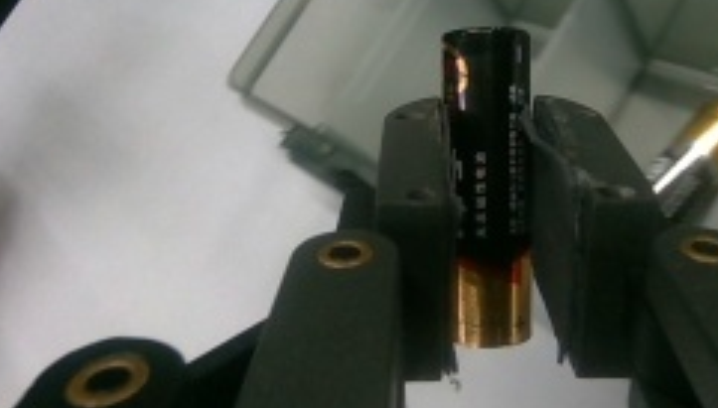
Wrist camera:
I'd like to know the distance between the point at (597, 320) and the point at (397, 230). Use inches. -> 1.1 inches
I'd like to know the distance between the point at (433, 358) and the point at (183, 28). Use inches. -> 10.7 inches
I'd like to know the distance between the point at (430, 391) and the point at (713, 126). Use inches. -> 3.8 inches
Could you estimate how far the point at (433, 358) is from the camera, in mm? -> 80 millimetres
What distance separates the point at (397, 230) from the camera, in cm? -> 7.6 centimetres
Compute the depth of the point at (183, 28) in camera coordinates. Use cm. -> 31.3 centimetres
